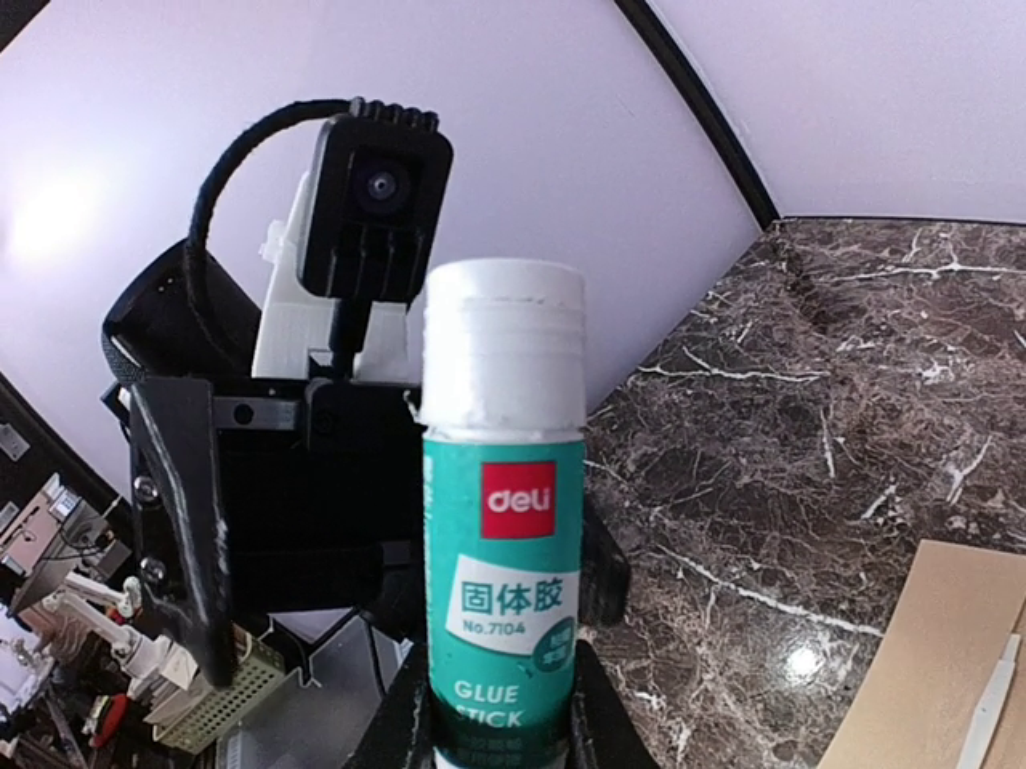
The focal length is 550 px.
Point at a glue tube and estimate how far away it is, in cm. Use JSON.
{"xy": [504, 319], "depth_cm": 7.1}
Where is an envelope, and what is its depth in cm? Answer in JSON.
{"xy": [903, 721], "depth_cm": 22.6}
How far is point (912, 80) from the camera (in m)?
0.425
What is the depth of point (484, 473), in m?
0.070
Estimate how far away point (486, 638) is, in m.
0.070
